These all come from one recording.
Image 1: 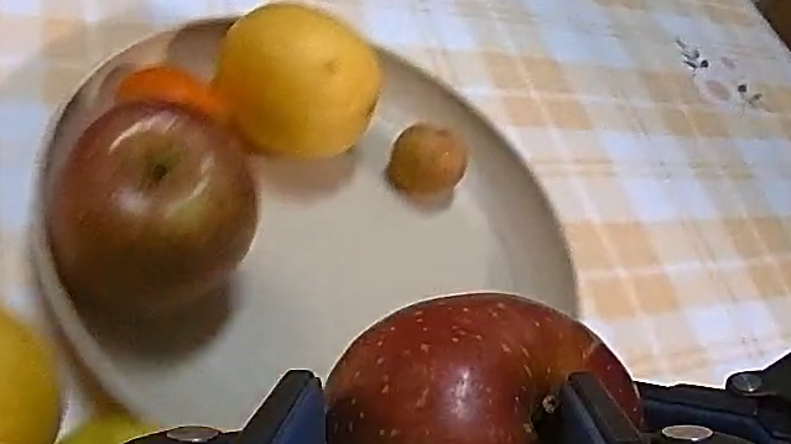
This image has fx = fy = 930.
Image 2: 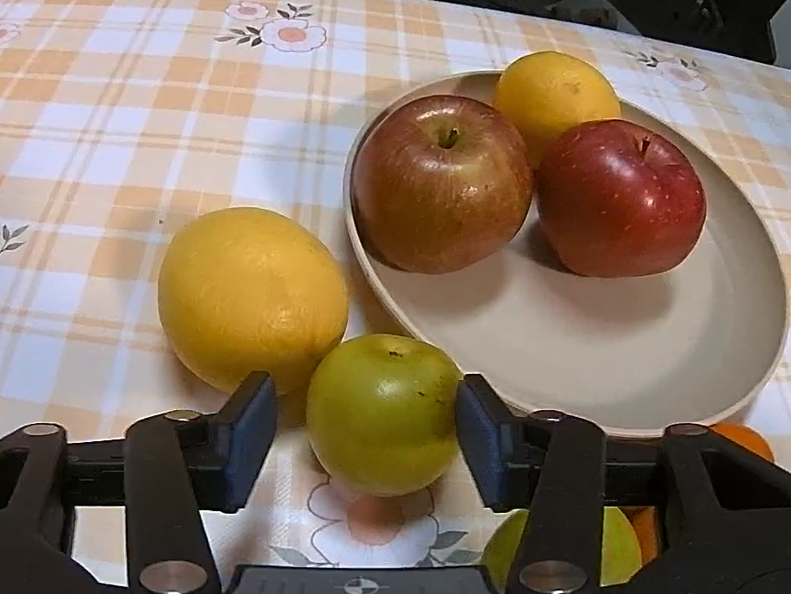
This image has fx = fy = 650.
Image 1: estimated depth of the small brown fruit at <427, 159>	14.1 inches
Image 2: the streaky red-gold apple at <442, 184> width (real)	2.5 inches
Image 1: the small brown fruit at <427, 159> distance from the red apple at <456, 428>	8.9 inches
